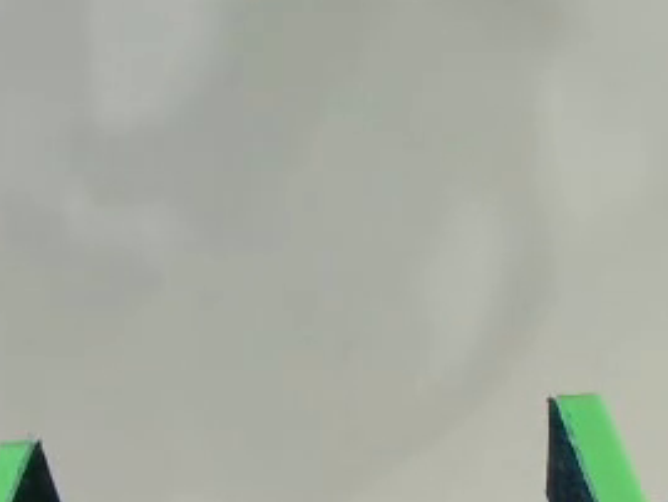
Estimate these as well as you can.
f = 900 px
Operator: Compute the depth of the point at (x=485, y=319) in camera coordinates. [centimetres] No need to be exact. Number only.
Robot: 35
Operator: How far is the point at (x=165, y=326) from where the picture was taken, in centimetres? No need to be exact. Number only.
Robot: 34
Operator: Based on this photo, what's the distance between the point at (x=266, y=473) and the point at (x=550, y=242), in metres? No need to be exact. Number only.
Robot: 0.15
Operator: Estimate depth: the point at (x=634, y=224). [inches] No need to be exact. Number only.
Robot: 13
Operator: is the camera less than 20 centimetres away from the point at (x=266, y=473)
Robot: No
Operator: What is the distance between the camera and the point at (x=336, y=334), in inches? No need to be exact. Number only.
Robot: 14
